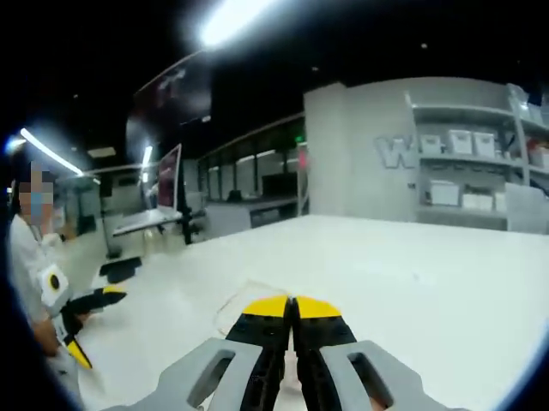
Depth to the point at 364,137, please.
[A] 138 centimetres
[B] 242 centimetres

[B]

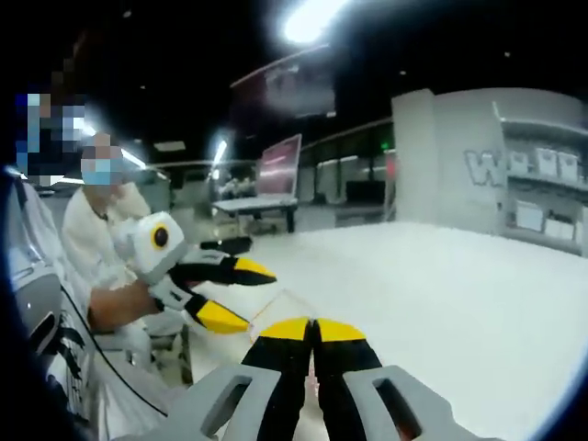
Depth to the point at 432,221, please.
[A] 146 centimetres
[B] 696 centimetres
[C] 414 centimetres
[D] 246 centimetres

[D]

